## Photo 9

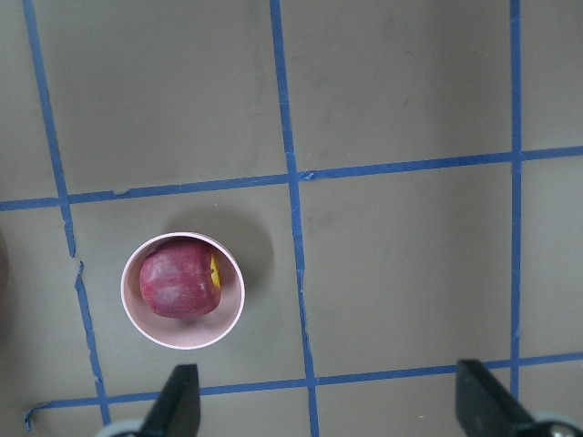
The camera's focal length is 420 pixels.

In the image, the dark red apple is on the left.
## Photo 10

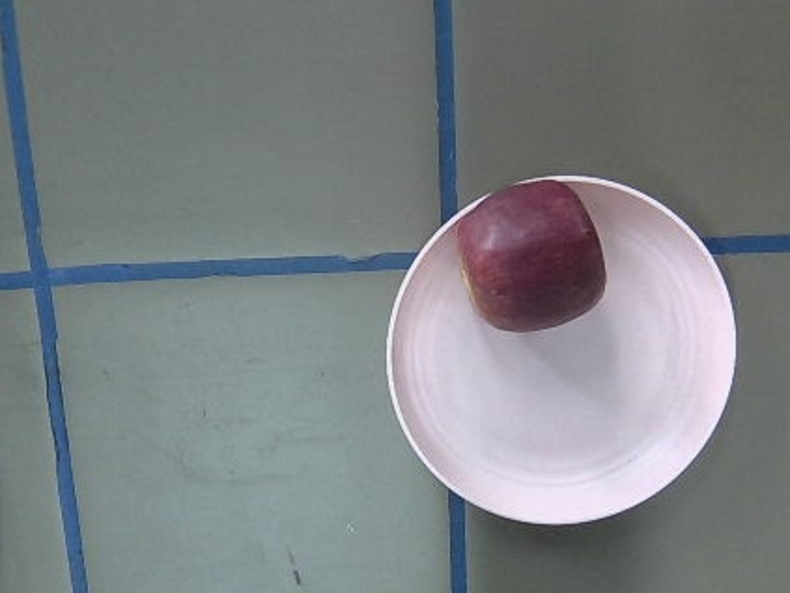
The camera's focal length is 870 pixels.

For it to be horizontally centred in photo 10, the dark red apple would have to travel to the left.
